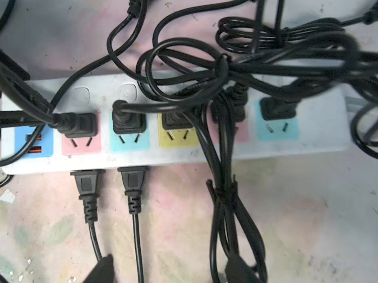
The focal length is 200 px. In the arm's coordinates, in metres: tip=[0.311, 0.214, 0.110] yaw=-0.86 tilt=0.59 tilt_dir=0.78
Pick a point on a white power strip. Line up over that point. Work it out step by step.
White power strip: at (318, 123)
Spot straight below the gripper: (169, 216)
Offset right in the image ≈ 0.128 m
Offset up in the image ≈ 0.080 m
Image right, in the arm's axes = (cos(yaw), sin(yaw)) = (cos(-0.86), sin(-0.86)) = (0.652, -0.758)
Image up, in the arm's axes = (-sin(yaw), cos(yaw)) = (0.758, 0.652)
Move = offset right × image right + offset up × image up = 0.128 × (0.652, -0.758) + 0.080 × (0.758, 0.652) = (0.144, -0.045) m
Goal = tip + move = (0.311, 0.214) + (0.144, -0.045) = (0.455, 0.169) m
Distance to move = √(0.144² + (-0.045)²) = 0.151 m
Already lined up (within 0.02 m)? 0.151 ≥ 0.02, so no
